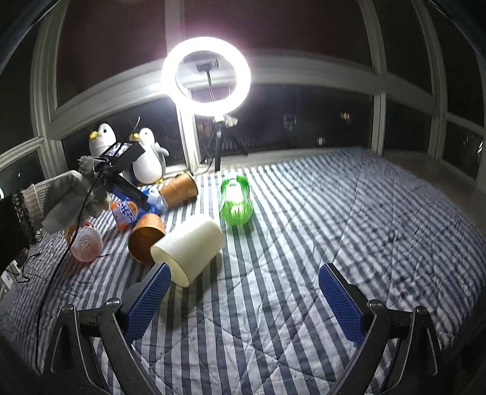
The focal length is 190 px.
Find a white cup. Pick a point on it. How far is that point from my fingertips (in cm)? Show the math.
Where the fingertips would meet: at (245, 262), depth ≈ 12.9 cm
White cup: at (194, 242), depth ≈ 24.9 cm
Forward = object depth - fingertip depth = 24.9 - 12.9 = 12.0 cm
Right of the fingertips ≈ -6.9 cm
Down from the fingertips ≈ 0.6 cm
Straight-line distance = sqrt(forward^2 + right^2 + down^2) = sqrt(12.0^2 + (-6.9)^2 + 0.6^2) = 13.9 cm
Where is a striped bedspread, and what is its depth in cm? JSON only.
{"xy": [255, 325], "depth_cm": 19.5}
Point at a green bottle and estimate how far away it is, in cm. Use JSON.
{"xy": [235, 207], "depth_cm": 35.2}
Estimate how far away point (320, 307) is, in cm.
20.3
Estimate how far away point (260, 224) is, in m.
0.366
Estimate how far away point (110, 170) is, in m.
0.255
